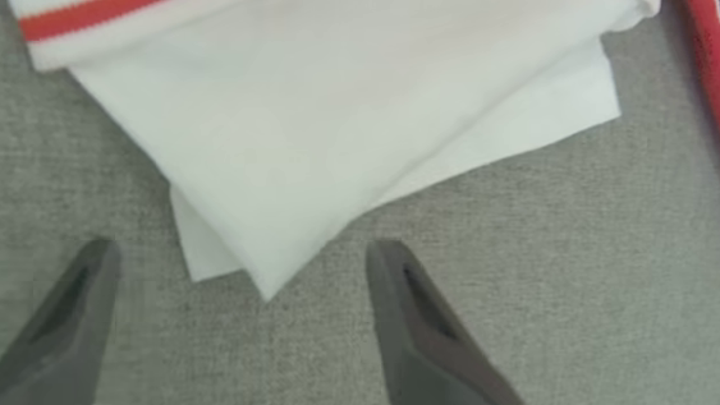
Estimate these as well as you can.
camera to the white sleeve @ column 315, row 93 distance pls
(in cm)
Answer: 10.3
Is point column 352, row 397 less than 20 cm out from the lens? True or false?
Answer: True
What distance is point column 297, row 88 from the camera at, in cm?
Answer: 10.1
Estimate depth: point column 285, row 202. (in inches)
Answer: 3.8
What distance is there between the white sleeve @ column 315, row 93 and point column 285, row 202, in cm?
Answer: 1.9
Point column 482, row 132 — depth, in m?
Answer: 0.139
